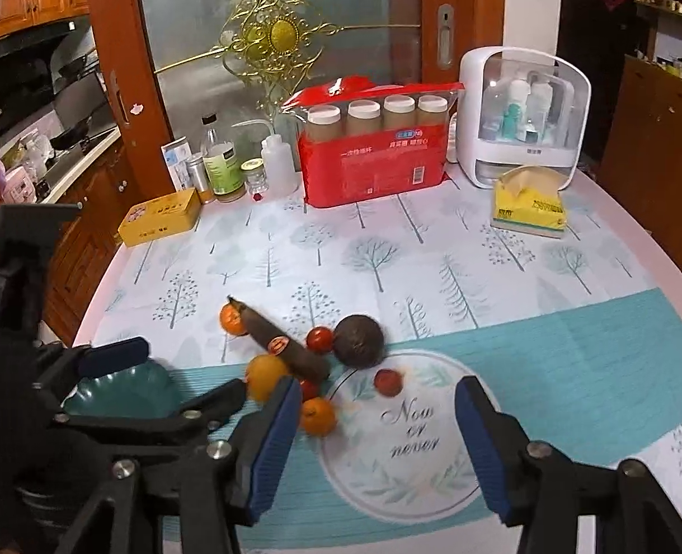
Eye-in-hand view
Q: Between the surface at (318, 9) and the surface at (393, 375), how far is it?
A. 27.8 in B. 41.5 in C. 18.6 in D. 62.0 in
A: A. 27.8 in
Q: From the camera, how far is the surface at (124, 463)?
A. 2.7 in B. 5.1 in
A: A. 2.7 in
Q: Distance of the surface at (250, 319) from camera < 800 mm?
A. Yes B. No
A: A. Yes
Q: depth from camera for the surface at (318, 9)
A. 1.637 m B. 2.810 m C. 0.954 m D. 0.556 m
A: D. 0.556 m
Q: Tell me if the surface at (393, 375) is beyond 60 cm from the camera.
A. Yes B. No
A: B. No
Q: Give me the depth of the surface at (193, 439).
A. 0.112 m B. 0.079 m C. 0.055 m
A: A. 0.112 m
